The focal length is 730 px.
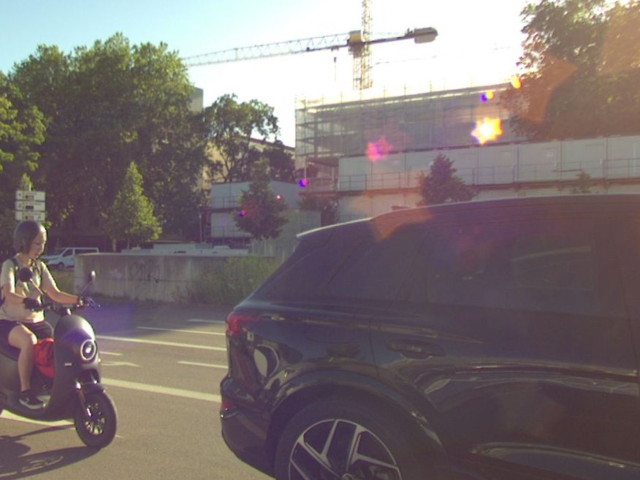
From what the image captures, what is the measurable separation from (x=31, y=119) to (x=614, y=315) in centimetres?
6738

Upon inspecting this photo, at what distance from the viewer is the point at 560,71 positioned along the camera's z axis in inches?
2271

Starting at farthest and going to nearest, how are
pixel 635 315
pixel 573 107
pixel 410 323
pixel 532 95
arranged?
pixel 532 95 > pixel 573 107 > pixel 410 323 > pixel 635 315

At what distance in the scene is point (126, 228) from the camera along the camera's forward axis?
130 ft

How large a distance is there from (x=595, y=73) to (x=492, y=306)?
57.0 m

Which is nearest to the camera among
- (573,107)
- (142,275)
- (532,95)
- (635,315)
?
(635,315)

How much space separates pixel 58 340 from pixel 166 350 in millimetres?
4461

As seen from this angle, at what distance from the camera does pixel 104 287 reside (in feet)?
57.1

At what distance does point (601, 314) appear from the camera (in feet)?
10.2

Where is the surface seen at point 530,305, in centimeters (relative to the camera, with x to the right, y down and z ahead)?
(81, 25, 315)

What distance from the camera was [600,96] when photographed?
55.5m

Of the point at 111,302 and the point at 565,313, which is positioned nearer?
the point at 565,313

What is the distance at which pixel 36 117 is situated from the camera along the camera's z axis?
212 feet

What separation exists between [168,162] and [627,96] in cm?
4207

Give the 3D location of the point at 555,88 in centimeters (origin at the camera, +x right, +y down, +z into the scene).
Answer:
(1729, -1125, 6050)

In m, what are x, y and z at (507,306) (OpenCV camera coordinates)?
(0.73, 0.26, 3.17)

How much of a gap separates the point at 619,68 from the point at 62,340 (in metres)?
54.4

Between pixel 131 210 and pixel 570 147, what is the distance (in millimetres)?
27316

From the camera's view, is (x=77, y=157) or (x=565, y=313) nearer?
(x=565, y=313)

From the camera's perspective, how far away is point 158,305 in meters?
16.2

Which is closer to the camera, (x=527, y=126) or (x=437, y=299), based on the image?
(x=437, y=299)

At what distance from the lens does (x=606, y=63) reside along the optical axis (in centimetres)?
5583

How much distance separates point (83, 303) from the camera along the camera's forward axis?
5.36m
